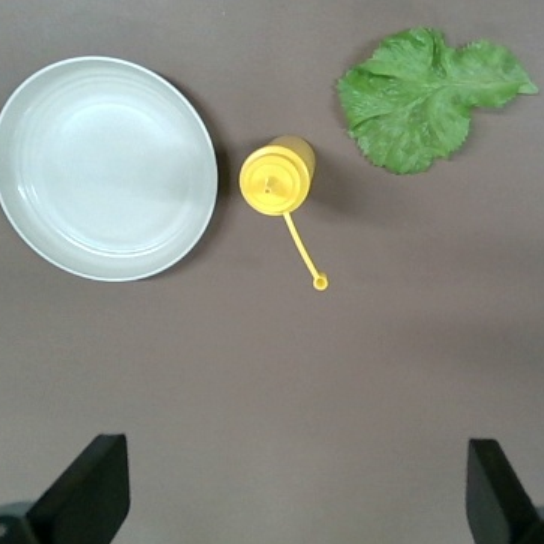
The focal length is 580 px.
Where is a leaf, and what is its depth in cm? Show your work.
Location: (408, 99)
Edges: (357, 141), (490, 43)
Span in pixels = sqrt((490 - 357)^2 + (141 - 43)^2) = 165 px
True span: about 14.1 cm
Depth = focal length * true span / span in pixels = 580 * 14.1 / 165 = 49.6 cm
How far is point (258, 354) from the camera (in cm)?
57.4
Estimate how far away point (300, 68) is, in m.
0.509
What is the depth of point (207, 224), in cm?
51.7
